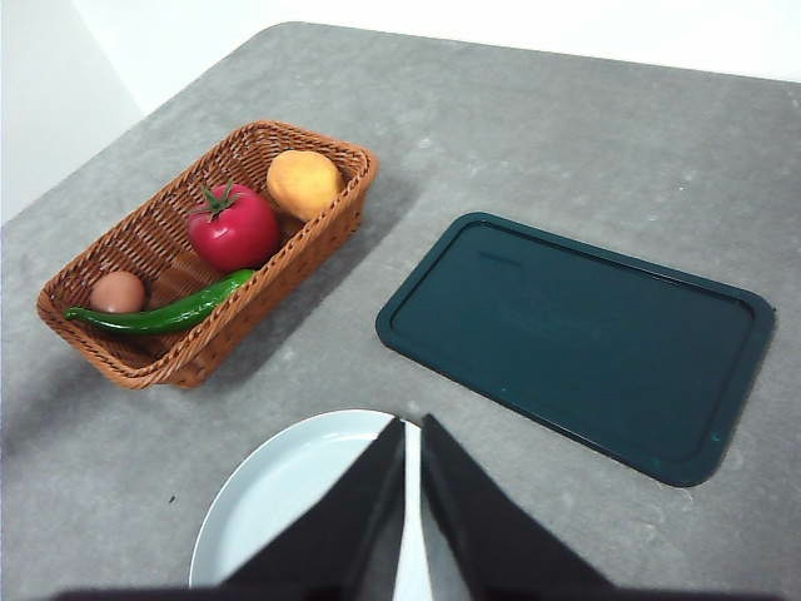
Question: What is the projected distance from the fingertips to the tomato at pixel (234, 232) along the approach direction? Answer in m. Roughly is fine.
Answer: Approx. 0.37 m.

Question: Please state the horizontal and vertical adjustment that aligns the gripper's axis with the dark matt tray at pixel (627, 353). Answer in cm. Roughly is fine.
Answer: The gripper should go 15 cm right and 11 cm down.

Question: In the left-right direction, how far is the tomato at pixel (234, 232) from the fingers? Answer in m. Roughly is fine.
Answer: Just about 0.15 m left.

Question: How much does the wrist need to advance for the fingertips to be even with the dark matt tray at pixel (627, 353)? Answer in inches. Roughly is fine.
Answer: The dark matt tray at pixel (627, 353): 10 in.

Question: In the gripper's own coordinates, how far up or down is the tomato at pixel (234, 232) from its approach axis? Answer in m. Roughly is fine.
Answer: In the tool frame, the vertical correction needed to align with the tomato at pixel (234, 232) is 0.05 m down.

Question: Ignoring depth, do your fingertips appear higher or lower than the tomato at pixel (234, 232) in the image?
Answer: In the image, the fingertips appear lower than the tomato at pixel (234, 232).

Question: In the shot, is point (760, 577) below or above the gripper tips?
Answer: Point (760, 577) appears below the gripper tips in the shot.

